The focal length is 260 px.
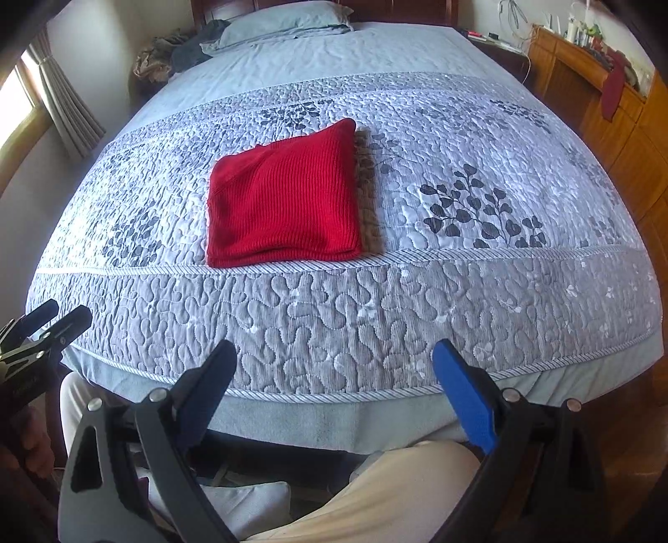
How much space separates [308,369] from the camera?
259 millimetres

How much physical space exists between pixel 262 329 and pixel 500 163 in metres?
0.458

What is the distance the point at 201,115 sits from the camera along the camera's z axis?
60.7 centimetres

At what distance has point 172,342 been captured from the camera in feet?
0.936

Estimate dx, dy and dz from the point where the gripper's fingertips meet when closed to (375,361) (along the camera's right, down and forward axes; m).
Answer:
(0.041, 0.054, 0.123)

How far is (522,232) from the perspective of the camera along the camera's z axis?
28.8 cm

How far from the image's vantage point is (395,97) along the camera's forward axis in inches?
19.58

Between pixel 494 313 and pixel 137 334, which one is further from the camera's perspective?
pixel 137 334

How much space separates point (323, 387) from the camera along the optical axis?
0.823 feet

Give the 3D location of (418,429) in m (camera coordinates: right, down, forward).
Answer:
(0.087, 0.163, 0.224)

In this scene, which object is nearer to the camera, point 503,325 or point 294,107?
point 503,325

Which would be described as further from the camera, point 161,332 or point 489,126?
point 489,126

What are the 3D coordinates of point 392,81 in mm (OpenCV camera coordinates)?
(157, -531, 547)

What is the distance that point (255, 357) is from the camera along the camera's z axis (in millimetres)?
268

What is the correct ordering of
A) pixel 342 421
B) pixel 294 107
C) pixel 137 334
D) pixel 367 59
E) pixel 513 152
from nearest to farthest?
pixel 342 421 < pixel 137 334 < pixel 513 152 < pixel 294 107 < pixel 367 59

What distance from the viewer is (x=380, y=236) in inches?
12.38

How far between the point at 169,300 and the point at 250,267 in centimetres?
13.4

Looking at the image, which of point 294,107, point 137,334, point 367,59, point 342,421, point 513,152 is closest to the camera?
point 342,421

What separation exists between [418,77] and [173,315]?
0.812m

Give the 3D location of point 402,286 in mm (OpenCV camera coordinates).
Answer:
(76, 13, 282)

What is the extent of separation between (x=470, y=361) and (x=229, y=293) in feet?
0.969

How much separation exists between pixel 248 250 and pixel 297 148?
17.9 cm

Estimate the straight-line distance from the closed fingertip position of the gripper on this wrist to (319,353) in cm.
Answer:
14.3

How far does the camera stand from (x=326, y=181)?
316mm

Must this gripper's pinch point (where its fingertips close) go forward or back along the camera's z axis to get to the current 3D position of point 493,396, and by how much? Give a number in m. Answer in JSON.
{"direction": "back", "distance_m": 0.056}

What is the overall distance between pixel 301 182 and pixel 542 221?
0.366 m

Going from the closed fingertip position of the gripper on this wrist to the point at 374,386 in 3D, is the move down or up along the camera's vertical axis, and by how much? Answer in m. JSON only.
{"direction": "down", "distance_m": 0.078}
